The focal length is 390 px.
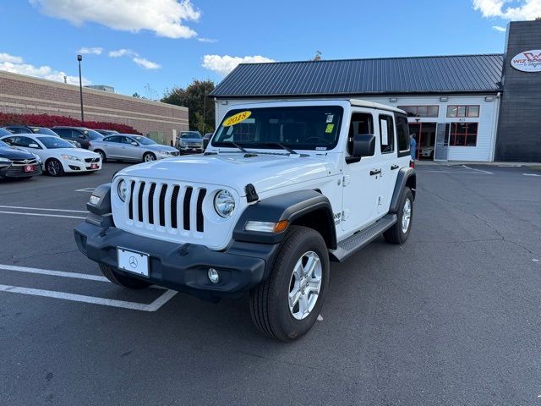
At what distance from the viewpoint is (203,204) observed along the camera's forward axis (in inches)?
111

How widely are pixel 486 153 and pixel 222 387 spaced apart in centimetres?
2620

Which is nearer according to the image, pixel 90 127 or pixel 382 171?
pixel 382 171

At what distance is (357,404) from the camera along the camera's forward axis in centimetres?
244

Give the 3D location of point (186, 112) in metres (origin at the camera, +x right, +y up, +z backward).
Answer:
(-11.60, 12.41, -54.22)

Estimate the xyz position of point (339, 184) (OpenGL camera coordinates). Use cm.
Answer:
(67, 18, -382)

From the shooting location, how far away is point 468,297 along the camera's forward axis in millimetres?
4062

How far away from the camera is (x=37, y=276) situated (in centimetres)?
445

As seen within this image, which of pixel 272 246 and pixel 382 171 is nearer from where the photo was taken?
pixel 272 246

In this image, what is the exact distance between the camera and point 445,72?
25516 millimetres

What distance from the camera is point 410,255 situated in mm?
5480

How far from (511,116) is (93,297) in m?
26.4

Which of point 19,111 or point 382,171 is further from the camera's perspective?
point 19,111

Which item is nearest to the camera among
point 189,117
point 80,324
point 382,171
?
point 80,324

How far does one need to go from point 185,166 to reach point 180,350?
1.45m

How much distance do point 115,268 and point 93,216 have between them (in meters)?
0.68

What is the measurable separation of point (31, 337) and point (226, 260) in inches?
74.1

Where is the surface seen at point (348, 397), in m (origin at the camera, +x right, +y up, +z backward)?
(0.50, -1.24, -2.51)

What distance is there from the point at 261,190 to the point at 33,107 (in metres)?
33.1

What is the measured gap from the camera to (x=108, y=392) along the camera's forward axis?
2.52m

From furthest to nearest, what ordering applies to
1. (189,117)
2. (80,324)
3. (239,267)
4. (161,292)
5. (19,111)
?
(189,117)
(19,111)
(161,292)
(80,324)
(239,267)

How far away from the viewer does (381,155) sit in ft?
15.9

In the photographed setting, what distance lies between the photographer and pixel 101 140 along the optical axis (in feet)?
64.7
